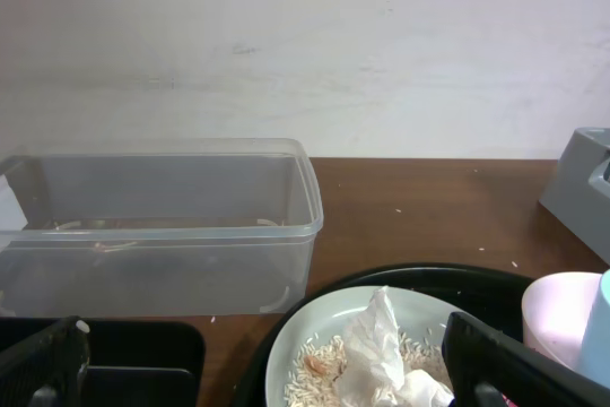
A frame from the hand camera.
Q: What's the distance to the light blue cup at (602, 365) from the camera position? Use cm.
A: 22.4 centimeters
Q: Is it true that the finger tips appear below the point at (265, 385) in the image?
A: no
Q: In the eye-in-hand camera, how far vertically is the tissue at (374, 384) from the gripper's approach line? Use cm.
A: 13.0 centimeters down
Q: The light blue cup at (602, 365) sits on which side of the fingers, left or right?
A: right
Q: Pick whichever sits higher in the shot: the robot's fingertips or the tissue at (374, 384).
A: the robot's fingertips
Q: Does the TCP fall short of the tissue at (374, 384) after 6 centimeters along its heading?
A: yes
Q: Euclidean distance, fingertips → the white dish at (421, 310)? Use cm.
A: 25.1 centimeters
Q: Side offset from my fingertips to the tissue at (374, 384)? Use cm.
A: 6.7 centimeters to the right
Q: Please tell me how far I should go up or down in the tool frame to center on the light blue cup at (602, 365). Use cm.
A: 11.6 centimeters down
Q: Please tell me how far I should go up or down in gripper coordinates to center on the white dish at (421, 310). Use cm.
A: 14.1 centimeters down
